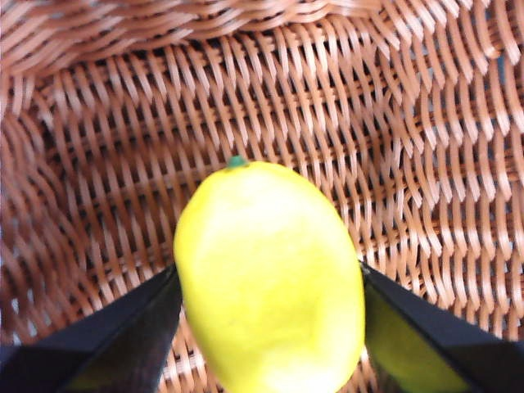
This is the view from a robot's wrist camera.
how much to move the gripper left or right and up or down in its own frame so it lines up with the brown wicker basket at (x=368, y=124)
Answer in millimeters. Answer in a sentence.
The sideways and vertical offset from the gripper's axis to the brown wicker basket at (x=368, y=124) is 42 mm to the right and 45 mm up.
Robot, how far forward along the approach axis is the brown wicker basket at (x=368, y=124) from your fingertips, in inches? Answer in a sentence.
In the pointing direction, the distance still to close between the jaws and the brown wicker basket at (x=368, y=124) is 1.7 in.
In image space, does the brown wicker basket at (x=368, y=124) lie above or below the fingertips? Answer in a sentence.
In the photo, the brown wicker basket at (x=368, y=124) is above the fingertips.
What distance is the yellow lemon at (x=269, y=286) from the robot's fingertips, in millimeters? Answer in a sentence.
The Euclidean distance from the gripper fingertips to the yellow lemon at (x=269, y=286) is 32 mm.
